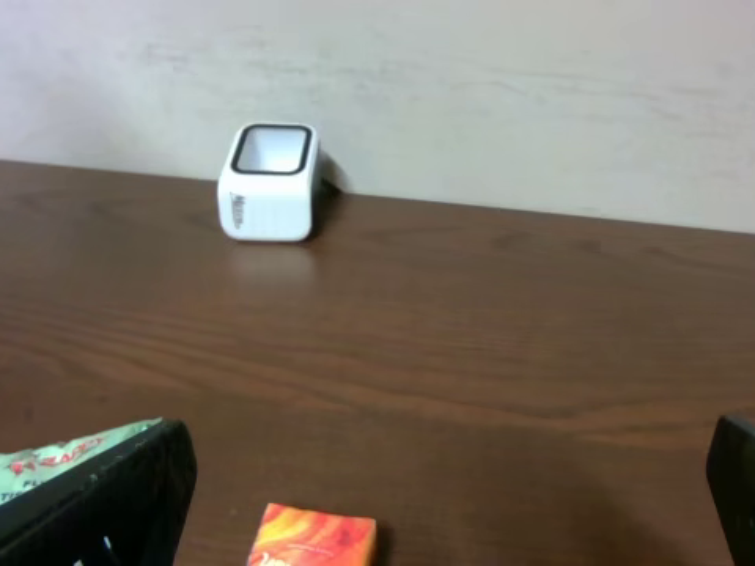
With the small orange packet as reference, camera depth of the white barcode scanner: farther.
To line up with the gripper, the small orange packet must be moved to the right in this image.
Relative to the white barcode scanner, the gripper is on the right.
Toward the small orange packet, the white barcode scanner must move in the image in this vertical direction: down.
